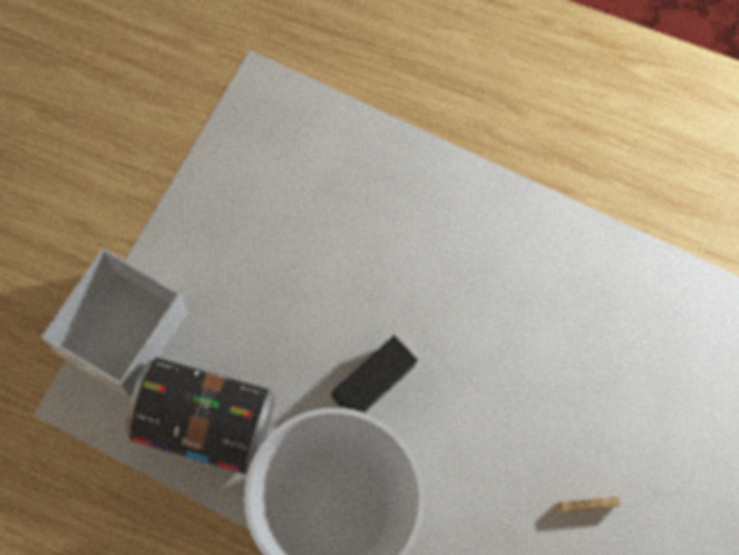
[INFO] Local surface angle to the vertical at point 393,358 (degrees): 90
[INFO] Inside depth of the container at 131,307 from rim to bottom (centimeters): 5.8
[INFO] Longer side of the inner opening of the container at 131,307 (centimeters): 8.8
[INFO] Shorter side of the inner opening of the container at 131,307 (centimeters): 7.6
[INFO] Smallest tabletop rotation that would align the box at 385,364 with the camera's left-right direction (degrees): 44
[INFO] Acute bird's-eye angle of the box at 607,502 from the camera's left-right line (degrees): 6
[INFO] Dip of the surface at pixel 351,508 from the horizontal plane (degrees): 0
